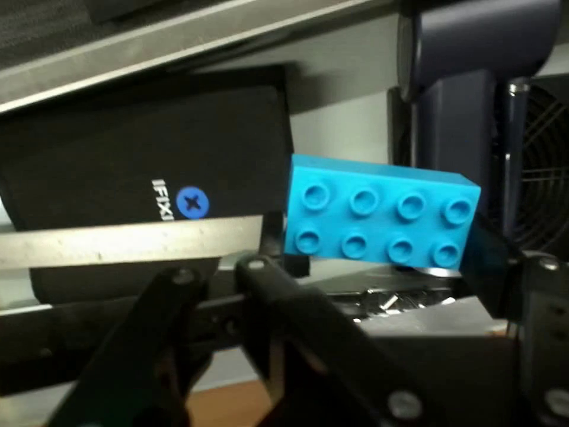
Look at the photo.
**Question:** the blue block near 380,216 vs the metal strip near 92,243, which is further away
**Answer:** the metal strip

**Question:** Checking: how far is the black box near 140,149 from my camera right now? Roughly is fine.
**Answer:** about 31 centimeters

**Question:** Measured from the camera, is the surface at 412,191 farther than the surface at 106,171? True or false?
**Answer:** false

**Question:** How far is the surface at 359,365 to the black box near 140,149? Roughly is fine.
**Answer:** about 27 centimeters

